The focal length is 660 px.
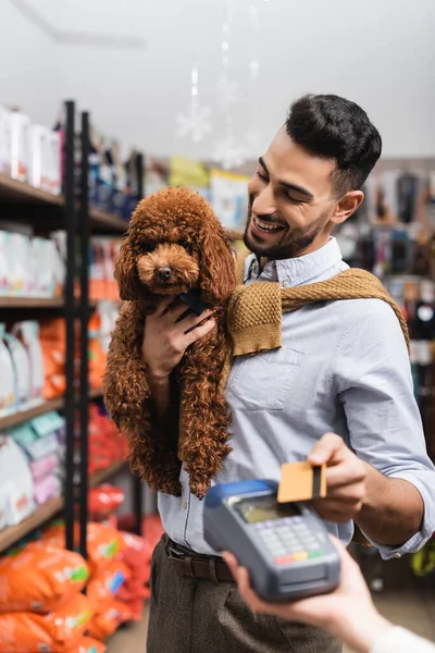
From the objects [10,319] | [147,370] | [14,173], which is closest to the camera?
[147,370]

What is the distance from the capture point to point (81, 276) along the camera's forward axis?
2650mm

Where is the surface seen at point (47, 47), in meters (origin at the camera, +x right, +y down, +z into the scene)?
(-0.92, -1.51, 3.56)

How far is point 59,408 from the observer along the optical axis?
8.70 ft

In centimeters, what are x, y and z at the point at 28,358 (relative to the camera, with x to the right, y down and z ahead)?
(-69, 12, 241)

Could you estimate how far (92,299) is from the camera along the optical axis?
2898 millimetres

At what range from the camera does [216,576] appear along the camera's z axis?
1142mm

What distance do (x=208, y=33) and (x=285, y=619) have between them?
3.03 meters

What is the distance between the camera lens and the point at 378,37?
9.17 ft

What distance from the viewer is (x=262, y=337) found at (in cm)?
110

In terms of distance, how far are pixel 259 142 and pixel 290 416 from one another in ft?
8.76

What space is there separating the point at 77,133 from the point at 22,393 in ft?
3.48

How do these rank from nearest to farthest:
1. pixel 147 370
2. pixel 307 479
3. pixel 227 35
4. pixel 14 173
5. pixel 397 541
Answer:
pixel 307 479
pixel 397 541
pixel 147 370
pixel 14 173
pixel 227 35

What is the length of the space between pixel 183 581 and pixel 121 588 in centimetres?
191

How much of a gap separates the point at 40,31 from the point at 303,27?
4.73ft

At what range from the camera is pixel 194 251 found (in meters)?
1.12

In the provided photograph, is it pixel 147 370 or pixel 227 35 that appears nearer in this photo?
pixel 147 370

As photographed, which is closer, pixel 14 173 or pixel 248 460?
pixel 248 460

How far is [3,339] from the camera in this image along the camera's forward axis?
230 cm

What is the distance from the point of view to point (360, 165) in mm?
1133

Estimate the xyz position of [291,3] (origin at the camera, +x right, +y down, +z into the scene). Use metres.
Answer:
(0.33, -1.44, 2.93)

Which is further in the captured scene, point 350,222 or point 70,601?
point 350,222

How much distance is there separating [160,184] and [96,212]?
0.98m
